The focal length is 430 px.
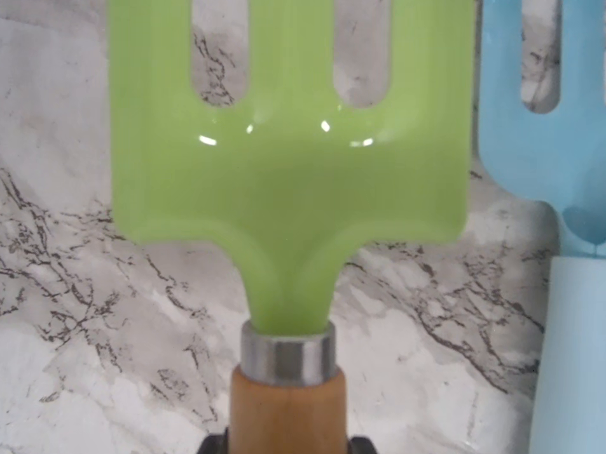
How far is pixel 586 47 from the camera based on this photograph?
14.7 cm

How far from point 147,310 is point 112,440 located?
5.0 centimetres

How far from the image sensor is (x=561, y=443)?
5.07 inches

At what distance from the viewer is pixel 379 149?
0.235 ft

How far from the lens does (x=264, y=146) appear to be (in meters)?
0.070

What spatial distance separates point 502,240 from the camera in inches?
6.00

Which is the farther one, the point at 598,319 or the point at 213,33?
the point at 213,33

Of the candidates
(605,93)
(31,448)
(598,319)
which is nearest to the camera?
(598,319)

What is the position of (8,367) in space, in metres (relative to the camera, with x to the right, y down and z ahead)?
(-0.125, 0.055, 0.175)

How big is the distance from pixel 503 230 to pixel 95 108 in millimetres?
166

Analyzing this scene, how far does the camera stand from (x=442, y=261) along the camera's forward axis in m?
0.154

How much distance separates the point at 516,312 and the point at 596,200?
0.042 metres

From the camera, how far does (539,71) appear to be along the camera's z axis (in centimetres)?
15.3

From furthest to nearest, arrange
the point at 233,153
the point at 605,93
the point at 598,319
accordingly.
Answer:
the point at 605,93, the point at 598,319, the point at 233,153

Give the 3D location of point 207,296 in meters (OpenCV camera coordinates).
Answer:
(-0.037, 0.025, 0.165)

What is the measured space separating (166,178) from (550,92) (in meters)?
0.141

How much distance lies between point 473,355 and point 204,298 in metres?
0.099

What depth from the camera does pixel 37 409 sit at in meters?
0.172

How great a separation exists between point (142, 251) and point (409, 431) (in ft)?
0.385

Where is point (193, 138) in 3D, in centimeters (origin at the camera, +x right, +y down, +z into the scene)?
(-1.9, -1.4, 7.1)

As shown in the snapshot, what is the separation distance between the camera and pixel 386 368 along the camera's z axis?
15.5cm

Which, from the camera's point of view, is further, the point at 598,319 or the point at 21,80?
the point at 21,80

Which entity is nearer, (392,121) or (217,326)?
(392,121)
